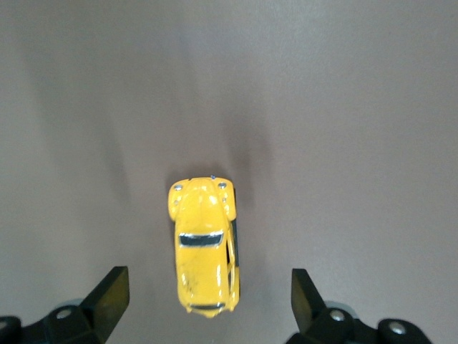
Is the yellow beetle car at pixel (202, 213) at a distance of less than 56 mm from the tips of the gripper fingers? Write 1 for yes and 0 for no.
1
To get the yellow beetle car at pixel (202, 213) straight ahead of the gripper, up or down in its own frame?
up
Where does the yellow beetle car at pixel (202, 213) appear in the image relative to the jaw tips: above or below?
above
